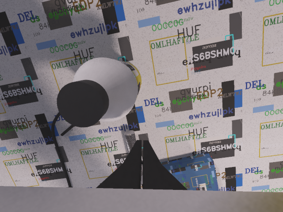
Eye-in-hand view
In this image, which is closer: pixel (x=241, y=85) or the bottle at pixel (x=92, y=97)?
bottle at pixel (x=92, y=97)

How far off is the box at pixel (x=194, y=172) from whoever took this picture, in millimeters? Number only.
265

quick check: pixel (x=134, y=96) or pixel (x=243, y=108) closer to cam?
pixel (x=134, y=96)

Taking 300 mm as the threshold, is pixel (x=158, y=87) beyond it from the camera?
No

Find the depth of pixel (x=150, y=36). [millimeters] Number only.
233

